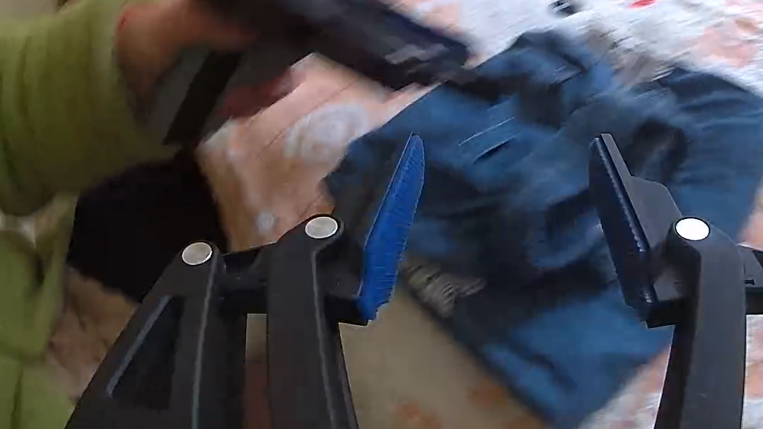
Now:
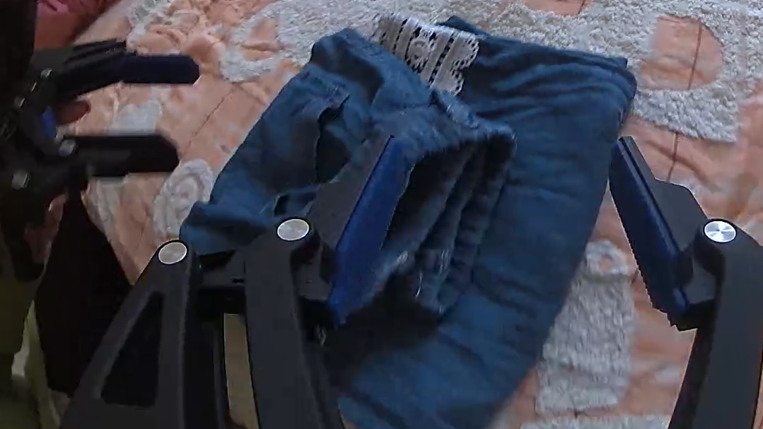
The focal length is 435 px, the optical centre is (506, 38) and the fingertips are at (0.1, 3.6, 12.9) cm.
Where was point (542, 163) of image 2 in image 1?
[711, 167]
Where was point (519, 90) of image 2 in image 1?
[696, 107]
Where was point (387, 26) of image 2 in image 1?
[590, 34]
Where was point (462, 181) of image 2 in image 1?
[655, 166]
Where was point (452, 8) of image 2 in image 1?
[637, 38]
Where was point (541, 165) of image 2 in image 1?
[711, 169]
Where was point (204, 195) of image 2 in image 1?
[352, 136]
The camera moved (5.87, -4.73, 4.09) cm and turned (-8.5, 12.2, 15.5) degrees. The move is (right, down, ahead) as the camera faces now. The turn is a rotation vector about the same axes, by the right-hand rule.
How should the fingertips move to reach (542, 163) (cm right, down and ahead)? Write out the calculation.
In image 1: (711, 167)
Lens distortion: large, but it mostly cancels out here
Corrected for the turn = (711, 167) rotated by (8.5, -12.2, -15.5) degrees = (620, 51)
Parallax in y = 51 - 163 = -112 px
Pixels from centre = 51 - 38 = 13 px
Depth = (focal length * move down - pixels from centre * move ahead) / parallax = (435 * (-4.73) - 13 * 4.09) / (-112) = (-2057.55 - 53.17) / (-112) = -2110.72 / (-112) = 18.8 cm
Right of the camera ≈ 1.6 cm
Down from the camera ≈ 5.6 cm
From the fingertips = (right, down, depth) - fingertips = (1.6, 5.6, 18.8) - (0.1, 3.6, 12.9) = (1.5, 2.0, 5.9) cm
Would closing now pinch that exact spot? no
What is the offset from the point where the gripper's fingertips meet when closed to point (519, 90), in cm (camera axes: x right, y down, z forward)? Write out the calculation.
In image 1: (696, 107)
Lens distortion: large, but it mostly cancels out here
Corrected for the turn = (696, 107) rotated by (8.5, -12.2, -15.5) degrees = (596, 3)
Parallax in y = 3 - 90 = -87 px
Pixels from centre = 3 - 38 = -35 px
Depth = (focal length * move down - pixels from centre * move ahead) / parallax = (435 * (-4.73) - (-35) * 4.09) / (-87) = (-2057.55 - (-143.15)) / (-87) = -1914.4 / (-87) = 22.0 cm
Right of the camera = (x - centre x) * depth / focal length = (519 - 506) * 22.0 / 435 = 0.7 cm
Down from the camera = (y - centre y) * depth / focal length = (90 - 38) * 22.0 / 435 = 2.6 cm
From the fingertips = (right, down, depth) - fingertips = (0.7, 2.6, 22.0) - (0.1, 3.6, 12.9) = (0.6, -1.0, 9.1) cm
Would closing now pinch that exact spot? no
